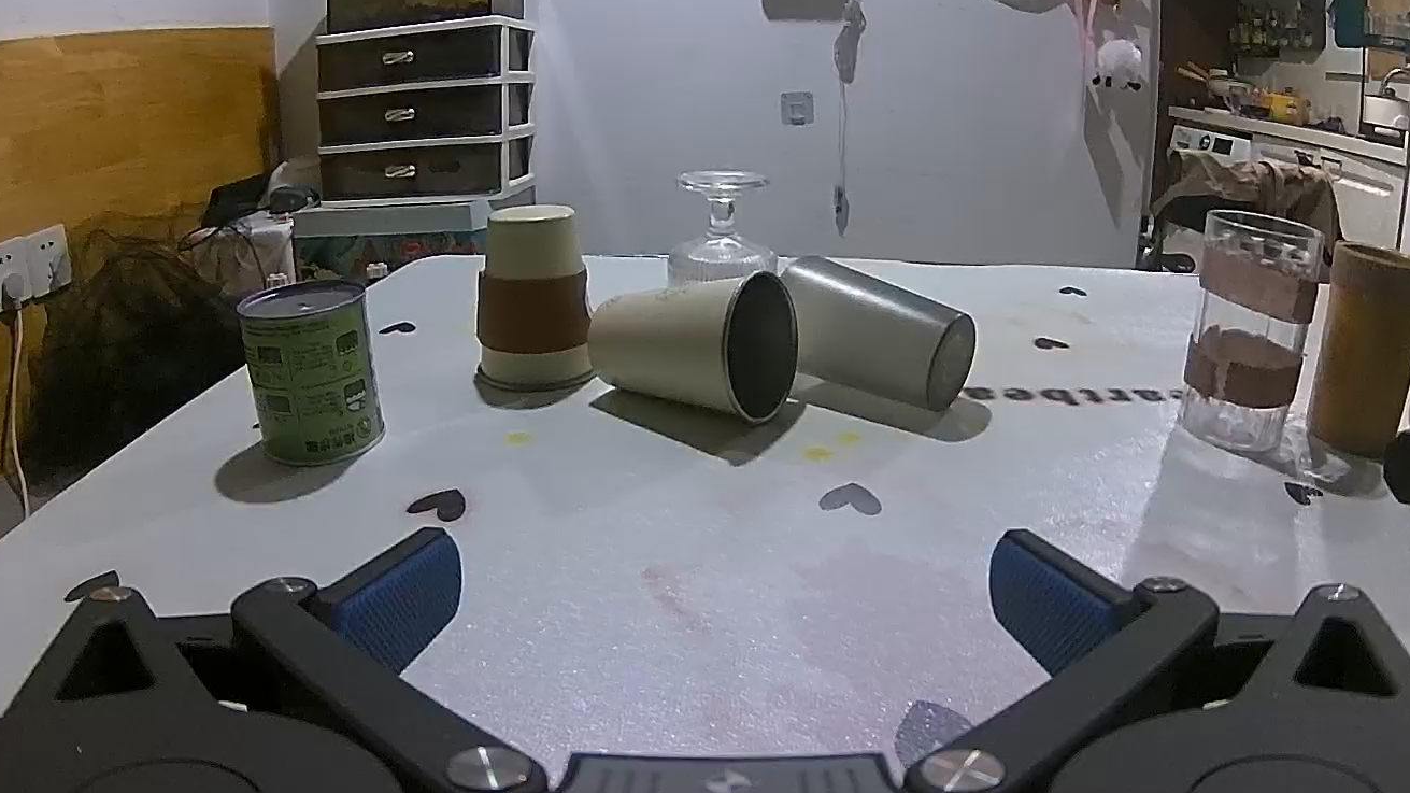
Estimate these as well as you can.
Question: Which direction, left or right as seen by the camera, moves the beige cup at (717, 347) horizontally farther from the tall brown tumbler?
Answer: left

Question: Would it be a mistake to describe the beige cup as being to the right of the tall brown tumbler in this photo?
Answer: yes

